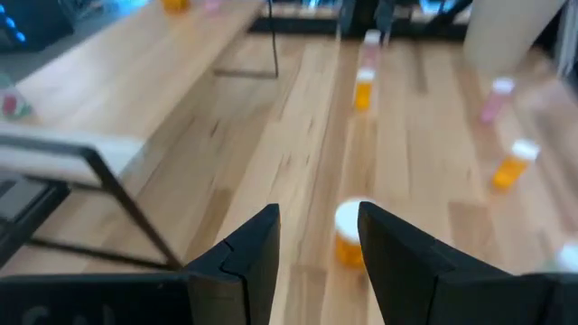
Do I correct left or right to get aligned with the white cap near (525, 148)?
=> My answer: right.
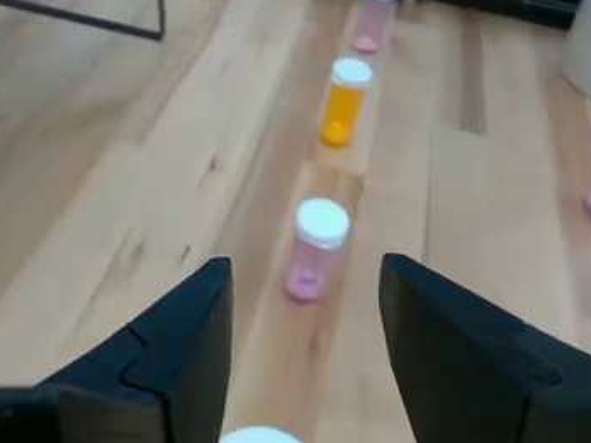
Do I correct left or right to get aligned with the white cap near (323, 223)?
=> My answer: right.
